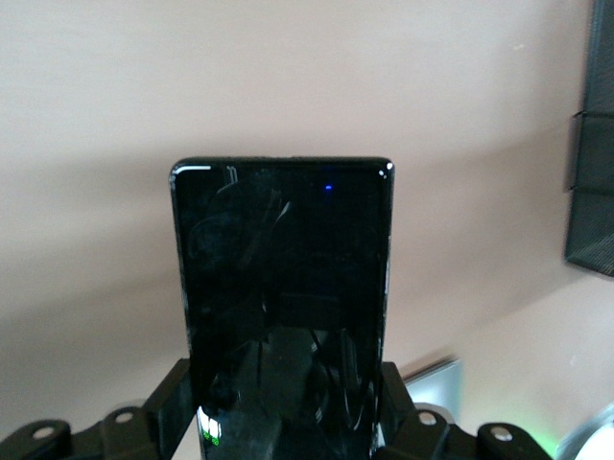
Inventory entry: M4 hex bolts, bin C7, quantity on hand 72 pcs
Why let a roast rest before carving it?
Resting lets the juices settle back into the meat so less runs out when you cut it.
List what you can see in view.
A glossy black slab, black gripper fingers, a dark mesh holder, a pale wall, and a partly hidden flat grey object.
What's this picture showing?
A glossy black slab stands upright between two black gripper fingers, in front of a plain pale wall.
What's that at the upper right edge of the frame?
It's part of a dark mesh holder or organizer against the wall.
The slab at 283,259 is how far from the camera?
around 123 mm
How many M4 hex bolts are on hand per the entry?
72 pcs
